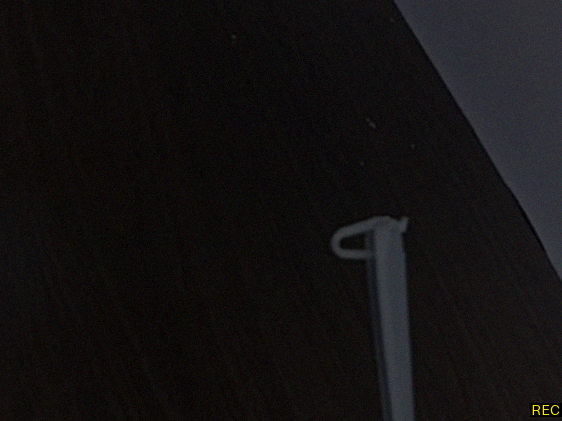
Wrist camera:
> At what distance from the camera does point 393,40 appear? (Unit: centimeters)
64.2 centimeters.
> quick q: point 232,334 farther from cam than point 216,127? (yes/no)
No.
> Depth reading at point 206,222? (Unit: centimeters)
35.6 centimeters.
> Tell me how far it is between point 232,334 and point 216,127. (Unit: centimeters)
14.8 centimeters.
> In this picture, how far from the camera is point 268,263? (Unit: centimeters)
36.6 centimeters.
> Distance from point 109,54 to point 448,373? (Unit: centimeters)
31.5 centimeters.
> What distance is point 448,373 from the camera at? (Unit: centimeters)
39.9 centimeters.
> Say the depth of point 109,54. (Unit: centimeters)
38.4 centimeters.
